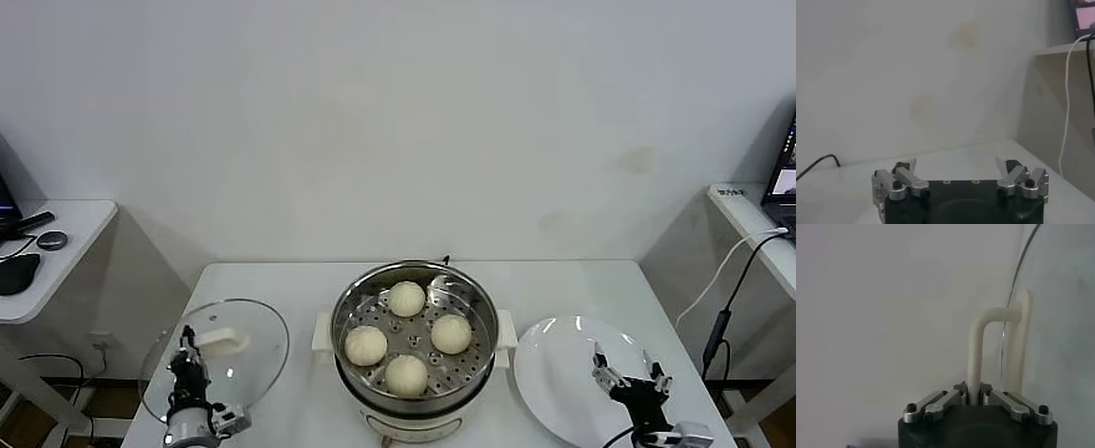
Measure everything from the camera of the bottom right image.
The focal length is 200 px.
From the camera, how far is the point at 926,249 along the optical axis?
0.464 metres

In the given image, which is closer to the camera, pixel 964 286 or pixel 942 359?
pixel 964 286

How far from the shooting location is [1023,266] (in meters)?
0.412

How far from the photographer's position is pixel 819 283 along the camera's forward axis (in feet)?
1.670

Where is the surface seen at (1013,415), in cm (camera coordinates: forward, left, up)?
(14.4, -5.1, -5.9)

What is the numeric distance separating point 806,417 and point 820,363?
0.208 meters

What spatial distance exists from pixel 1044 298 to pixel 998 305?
0.624ft

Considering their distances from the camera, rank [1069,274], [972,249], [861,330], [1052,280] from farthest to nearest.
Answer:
[861,330] → [972,249] → [1052,280] → [1069,274]

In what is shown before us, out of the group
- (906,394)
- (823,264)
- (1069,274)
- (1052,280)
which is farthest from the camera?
(906,394)

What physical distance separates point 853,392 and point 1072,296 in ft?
2.068

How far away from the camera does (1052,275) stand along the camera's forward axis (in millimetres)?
291

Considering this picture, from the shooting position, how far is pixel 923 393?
0.620 meters

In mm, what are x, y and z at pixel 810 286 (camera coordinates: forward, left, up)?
(512, 324, 119)

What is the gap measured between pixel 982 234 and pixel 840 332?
0.436m

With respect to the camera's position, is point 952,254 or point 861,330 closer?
point 952,254

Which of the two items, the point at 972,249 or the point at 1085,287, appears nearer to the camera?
the point at 1085,287

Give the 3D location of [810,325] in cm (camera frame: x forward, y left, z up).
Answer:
(55.1, 34.8, 2.7)

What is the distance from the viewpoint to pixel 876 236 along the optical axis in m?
0.462

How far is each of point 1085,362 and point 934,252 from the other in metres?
0.386

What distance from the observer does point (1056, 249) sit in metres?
0.280

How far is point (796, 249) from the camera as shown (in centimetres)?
48.1

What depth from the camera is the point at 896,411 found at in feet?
2.138

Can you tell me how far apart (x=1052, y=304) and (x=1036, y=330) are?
6.3 centimetres
